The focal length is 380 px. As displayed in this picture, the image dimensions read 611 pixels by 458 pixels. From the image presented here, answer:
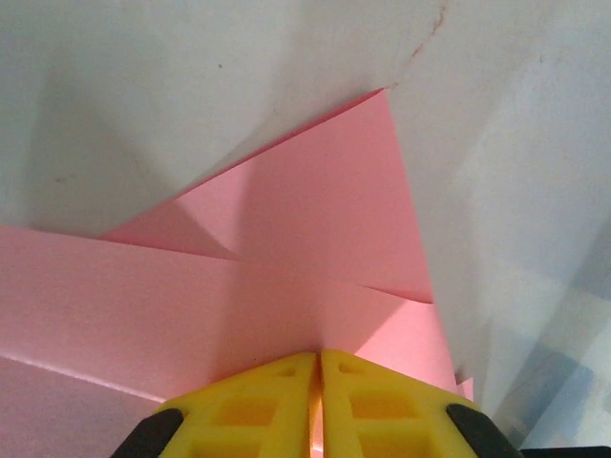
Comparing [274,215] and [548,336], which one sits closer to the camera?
[274,215]

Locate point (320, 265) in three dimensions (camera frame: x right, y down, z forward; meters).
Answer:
(0.003, 0.008, 0.085)

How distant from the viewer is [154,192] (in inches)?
2.49

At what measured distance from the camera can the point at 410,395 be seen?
6.7 centimetres

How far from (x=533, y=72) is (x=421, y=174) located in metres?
0.05

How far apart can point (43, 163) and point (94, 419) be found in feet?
0.15

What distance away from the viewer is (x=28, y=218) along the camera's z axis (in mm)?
55

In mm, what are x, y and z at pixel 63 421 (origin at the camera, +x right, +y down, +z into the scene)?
(-43, 34, 65)

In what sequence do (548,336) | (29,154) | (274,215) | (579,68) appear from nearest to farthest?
1. (29,154)
2. (274,215)
3. (579,68)
4. (548,336)

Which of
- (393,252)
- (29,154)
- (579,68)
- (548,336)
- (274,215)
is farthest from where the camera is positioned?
(548,336)

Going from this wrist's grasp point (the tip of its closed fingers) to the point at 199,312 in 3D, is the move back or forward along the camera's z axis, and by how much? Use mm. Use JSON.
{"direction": "back", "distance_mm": 21}

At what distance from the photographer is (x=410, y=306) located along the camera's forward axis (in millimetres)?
105

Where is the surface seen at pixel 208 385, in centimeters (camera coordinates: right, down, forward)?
(-1.9, 3.1, 7.3)

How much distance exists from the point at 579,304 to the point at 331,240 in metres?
0.15

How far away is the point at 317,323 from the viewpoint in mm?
89

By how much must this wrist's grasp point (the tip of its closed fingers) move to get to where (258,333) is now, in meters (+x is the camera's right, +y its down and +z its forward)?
(-0.012, -0.012, -0.012)

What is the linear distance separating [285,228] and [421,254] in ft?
0.14

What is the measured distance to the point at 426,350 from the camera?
0.380 ft

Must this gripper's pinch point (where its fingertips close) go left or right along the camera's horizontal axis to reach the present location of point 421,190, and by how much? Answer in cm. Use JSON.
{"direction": "right", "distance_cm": 2.8}

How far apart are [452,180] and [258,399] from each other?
0.07m

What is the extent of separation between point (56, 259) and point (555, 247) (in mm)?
160

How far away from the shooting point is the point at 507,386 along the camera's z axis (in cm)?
15.7

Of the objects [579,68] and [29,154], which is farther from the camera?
[579,68]

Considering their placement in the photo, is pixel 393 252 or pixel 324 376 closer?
pixel 324 376

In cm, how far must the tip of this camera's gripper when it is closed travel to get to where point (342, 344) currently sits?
0.9

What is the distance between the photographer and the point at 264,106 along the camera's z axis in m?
0.07

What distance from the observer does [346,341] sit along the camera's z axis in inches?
3.78
